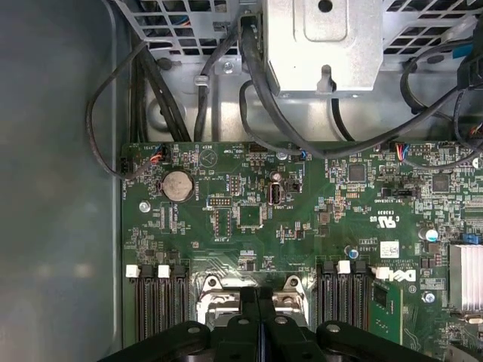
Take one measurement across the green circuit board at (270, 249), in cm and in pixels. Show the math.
True span: about 22.5 cm
Opposite edges: (122, 247), (447, 252)
Span in the image = sqrt((447 - 122)^2 + (252 - 247)^2) = 325 px
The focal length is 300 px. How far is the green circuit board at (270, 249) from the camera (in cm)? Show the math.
Distance = focal length * true span / span in the image = 300 * 22.5 / 325 = 20.8 cm
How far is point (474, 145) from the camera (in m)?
0.193
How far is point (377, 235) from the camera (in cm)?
20.5
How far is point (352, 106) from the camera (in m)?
0.219
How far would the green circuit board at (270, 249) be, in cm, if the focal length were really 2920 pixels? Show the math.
Distance = focal length * true span / span in the image = 2920 * 22.5 / 325 = 202.2 cm
